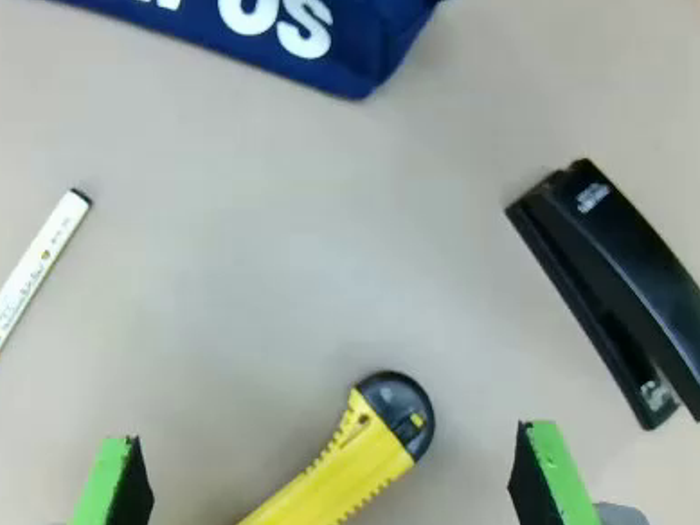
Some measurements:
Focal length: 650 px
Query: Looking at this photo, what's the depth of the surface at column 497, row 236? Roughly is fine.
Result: It's about 10in away.
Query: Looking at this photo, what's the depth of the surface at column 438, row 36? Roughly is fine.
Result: It's about 11in away.
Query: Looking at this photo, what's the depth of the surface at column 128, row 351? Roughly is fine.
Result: It's about 9in away.
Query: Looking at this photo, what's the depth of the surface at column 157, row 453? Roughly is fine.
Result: It's about 9in away.
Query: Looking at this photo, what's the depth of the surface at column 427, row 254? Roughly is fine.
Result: It's about 10in away.
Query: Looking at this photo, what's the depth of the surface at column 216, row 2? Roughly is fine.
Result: It's about 9in away.
